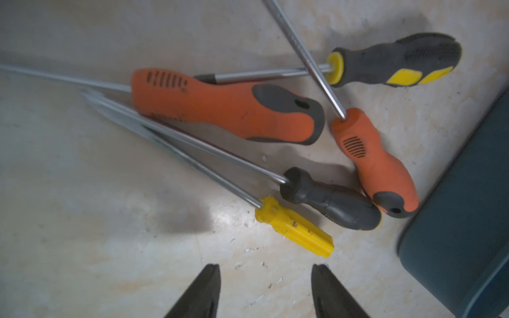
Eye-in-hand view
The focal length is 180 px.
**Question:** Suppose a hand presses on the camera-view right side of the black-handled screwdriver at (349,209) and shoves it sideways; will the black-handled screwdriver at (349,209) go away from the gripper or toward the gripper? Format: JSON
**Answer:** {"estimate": "toward the gripper"}

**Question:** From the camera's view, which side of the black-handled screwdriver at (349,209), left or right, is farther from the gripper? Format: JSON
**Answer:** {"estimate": "right"}

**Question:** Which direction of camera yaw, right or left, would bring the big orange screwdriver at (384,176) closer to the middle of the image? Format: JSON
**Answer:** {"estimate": "right"}

